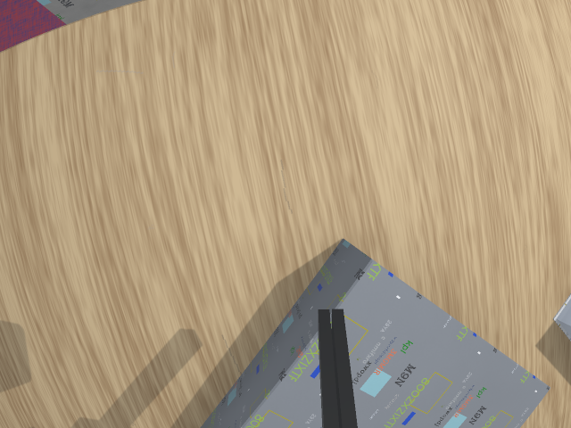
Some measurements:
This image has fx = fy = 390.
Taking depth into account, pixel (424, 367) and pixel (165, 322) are 13.4 cm apart.
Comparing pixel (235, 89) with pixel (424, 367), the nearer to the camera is pixel (424, 367).
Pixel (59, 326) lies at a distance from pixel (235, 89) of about 16.8 cm.
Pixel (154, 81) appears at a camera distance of 18.9 cm.
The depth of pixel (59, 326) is 19.7 cm.
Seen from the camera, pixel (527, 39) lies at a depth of 19.9 cm.
